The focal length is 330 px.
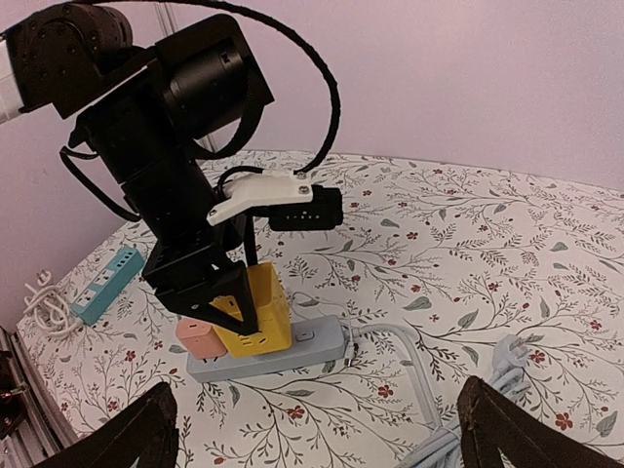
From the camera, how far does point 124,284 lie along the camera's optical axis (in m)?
0.50

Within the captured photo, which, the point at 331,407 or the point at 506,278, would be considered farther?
the point at 506,278

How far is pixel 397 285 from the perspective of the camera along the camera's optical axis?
395 millimetres

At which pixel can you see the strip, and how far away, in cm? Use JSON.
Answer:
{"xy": [314, 346], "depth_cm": 31.8}

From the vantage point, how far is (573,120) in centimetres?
41.5

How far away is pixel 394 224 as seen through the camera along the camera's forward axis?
1.606 ft

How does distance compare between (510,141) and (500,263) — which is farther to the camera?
(510,141)

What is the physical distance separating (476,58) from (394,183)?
10.59 inches

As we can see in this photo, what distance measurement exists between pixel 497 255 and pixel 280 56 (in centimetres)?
57.0

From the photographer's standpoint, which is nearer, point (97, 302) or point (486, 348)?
point (486, 348)

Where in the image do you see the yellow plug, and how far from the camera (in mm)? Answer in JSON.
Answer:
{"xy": [261, 314], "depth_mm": 264}

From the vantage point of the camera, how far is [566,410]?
216mm

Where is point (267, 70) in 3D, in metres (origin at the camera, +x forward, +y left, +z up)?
(0.679, 0.102, 0.360)

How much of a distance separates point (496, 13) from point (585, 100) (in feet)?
0.66

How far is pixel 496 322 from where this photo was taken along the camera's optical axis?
12.52 inches

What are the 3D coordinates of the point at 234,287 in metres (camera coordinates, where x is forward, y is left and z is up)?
(0.219, 0.053, -0.037)

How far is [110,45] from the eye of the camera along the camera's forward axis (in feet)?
0.50

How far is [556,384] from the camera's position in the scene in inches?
9.44

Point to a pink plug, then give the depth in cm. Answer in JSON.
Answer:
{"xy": [198, 339], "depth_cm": 30.8}

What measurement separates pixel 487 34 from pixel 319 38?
1.030ft
